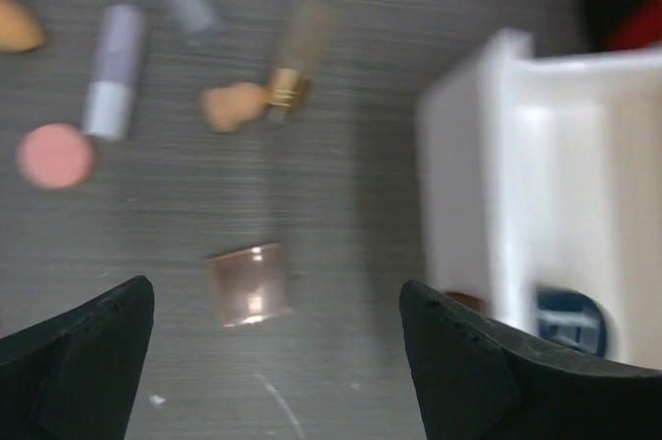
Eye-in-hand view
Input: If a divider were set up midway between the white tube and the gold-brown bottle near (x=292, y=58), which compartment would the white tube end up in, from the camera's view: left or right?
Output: left
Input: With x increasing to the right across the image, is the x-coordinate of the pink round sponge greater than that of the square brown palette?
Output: no
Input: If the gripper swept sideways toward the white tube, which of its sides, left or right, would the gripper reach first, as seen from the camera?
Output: right
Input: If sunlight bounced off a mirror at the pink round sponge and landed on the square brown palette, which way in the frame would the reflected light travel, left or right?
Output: right
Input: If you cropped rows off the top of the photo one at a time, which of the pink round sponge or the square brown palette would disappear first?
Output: the pink round sponge
